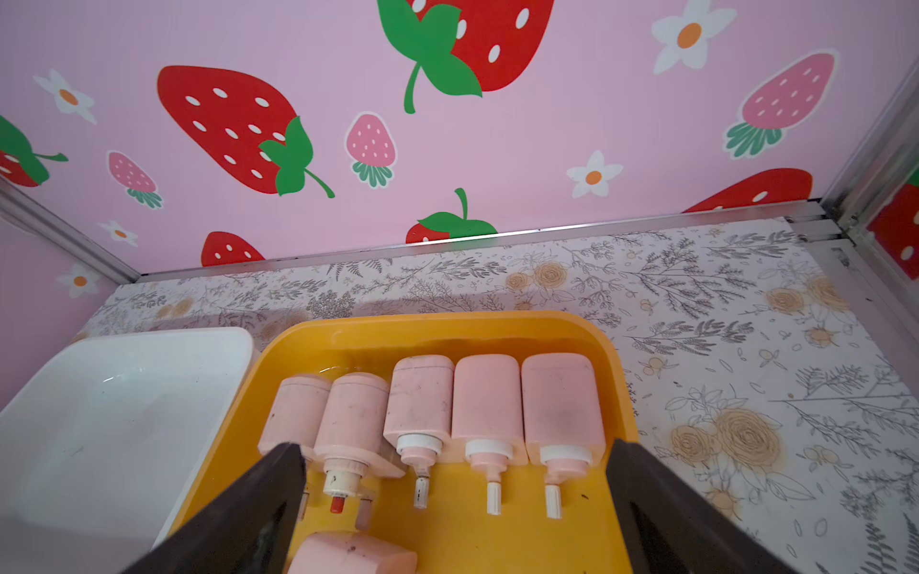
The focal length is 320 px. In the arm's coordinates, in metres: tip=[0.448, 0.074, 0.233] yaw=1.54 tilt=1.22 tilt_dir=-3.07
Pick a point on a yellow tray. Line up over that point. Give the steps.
Yellow tray: at (457, 539)
Going straight down, the gripper lands at: (526, 549)
Gap right in the image ≈ -0.054 m
Gap up in the image ≈ 0.007 m
Image right, in the arm's axes = (cos(yaw), sin(yaw)) = (cos(1.54), sin(1.54)) = (0.031, 1.000)
Image up, in the arm's axes = (-sin(yaw), cos(yaw)) = (-1.000, 0.031)
Move = gap right * image right + gap up * image up = -0.054 * (0.031, 1.000) + 0.007 * (-1.000, 0.031) = (-0.009, -0.054) m
Target = tip + move = (0.448, 0.074) + (-0.009, -0.054) = (0.439, 0.020) m
Distance to move = sqrt((-0.009)^2 + (-0.054)^2) = 0.055 m
Lined up already (within 0.02 m)? 0.055 >= 0.02, so no
